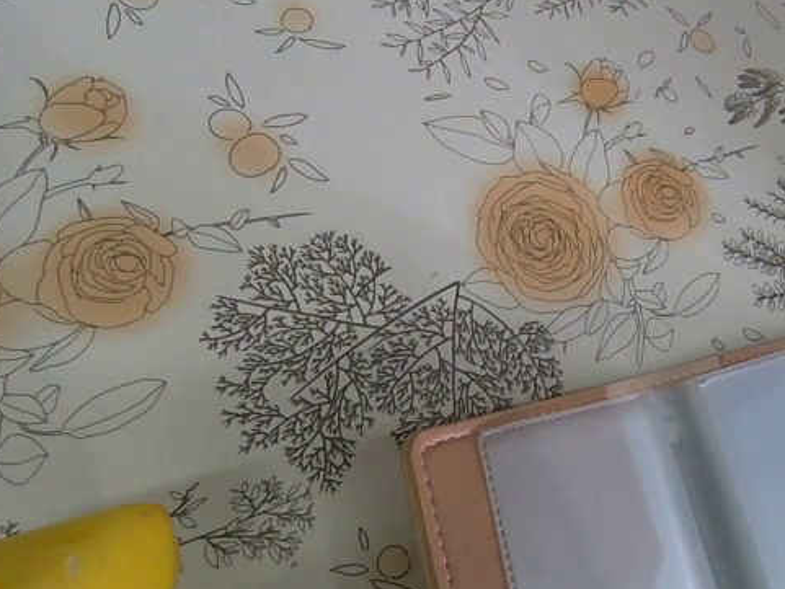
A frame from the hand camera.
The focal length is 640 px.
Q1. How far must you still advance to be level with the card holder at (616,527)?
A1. 4.5 centimeters

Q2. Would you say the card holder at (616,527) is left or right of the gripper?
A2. Right

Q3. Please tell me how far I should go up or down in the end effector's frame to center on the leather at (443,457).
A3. 2.1 centimeters down

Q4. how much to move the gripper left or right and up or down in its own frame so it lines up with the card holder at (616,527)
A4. 3.1 centimeters to the right / 4.6 centimeters down

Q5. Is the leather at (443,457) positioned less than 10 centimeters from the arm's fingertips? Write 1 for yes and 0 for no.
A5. 1

